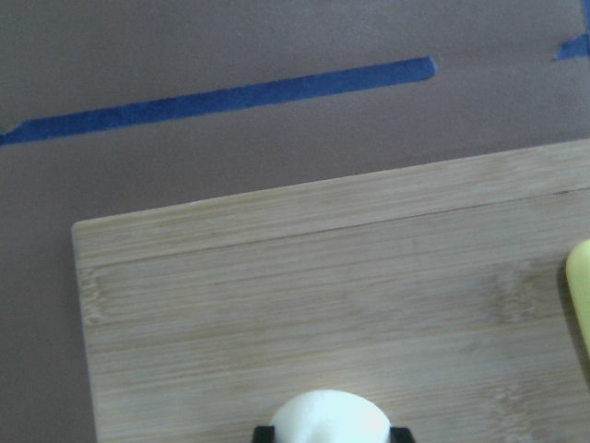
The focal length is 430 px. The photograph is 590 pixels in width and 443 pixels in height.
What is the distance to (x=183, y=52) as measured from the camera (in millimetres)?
192

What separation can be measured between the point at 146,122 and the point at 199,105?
25 mm

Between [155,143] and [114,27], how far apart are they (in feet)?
0.19

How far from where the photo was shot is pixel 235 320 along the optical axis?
16.8cm

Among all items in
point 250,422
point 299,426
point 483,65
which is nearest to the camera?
point 299,426

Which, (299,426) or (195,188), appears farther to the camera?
(195,188)

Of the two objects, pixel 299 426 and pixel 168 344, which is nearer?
pixel 299 426

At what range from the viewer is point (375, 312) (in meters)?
0.17

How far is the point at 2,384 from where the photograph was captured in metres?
0.19

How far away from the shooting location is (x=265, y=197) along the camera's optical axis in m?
0.17

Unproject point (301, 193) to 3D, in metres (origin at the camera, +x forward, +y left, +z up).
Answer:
(0.170, -0.002, 0.011)

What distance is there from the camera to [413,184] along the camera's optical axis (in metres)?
0.17

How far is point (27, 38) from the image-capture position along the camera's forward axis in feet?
0.64

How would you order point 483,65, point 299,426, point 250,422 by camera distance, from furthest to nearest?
point 483,65 → point 250,422 → point 299,426

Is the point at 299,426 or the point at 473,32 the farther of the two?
the point at 473,32

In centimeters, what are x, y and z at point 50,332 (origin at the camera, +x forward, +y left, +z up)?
(18.7, 10.8, -5.0)

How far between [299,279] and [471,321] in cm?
6.8

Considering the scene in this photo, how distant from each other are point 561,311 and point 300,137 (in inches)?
4.92

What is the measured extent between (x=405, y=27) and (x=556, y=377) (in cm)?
15.6

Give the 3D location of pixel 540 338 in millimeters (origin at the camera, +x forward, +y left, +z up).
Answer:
(162, -93, -45)

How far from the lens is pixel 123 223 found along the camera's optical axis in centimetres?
17.3

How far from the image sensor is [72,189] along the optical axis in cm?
19.0

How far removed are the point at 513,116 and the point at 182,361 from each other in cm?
17.2
